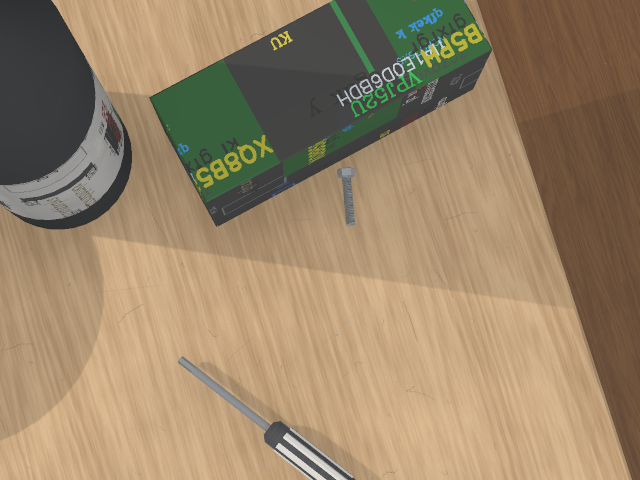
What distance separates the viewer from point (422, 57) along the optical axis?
78.8cm

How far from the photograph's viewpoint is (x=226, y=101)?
78.4cm

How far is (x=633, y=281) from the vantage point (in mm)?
1638

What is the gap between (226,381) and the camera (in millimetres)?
857

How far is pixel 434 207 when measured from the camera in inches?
34.33

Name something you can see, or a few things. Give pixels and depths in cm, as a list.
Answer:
- bolt (347, 193): 86.6 cm

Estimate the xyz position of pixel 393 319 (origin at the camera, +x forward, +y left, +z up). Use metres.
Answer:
(0.863, -0.044, -0.048)

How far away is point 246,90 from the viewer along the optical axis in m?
0.785

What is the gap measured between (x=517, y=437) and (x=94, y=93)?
1.076 ft

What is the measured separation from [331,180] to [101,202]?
0.139 m

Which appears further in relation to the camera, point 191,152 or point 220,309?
point 220,309

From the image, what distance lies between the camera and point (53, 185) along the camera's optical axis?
0.741m

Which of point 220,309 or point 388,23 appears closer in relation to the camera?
point 388,23

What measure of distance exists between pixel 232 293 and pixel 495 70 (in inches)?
8.32

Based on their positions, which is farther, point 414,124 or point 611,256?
point 611,256

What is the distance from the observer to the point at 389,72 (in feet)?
2.582

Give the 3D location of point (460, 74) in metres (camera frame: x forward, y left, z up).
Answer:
(0.812, -0.079, 0.093)

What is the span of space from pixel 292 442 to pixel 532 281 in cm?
17.4
